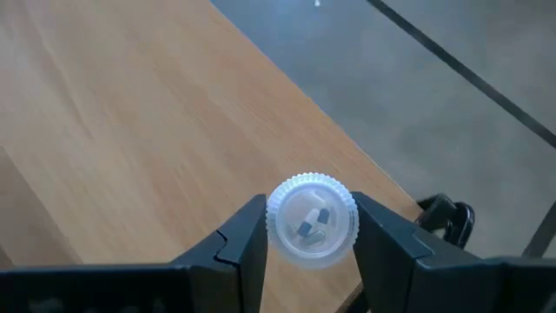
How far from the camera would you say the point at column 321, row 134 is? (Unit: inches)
Approximately 9 inches.
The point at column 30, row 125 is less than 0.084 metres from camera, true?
Nope.
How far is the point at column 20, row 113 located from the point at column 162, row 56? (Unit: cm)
Approximately 11 centimetres.
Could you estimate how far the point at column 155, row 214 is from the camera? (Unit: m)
Approximately 0.19 metres.
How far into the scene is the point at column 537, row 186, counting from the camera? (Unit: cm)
Approximately 116 centimetres.
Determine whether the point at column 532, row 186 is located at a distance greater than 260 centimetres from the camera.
Nope.
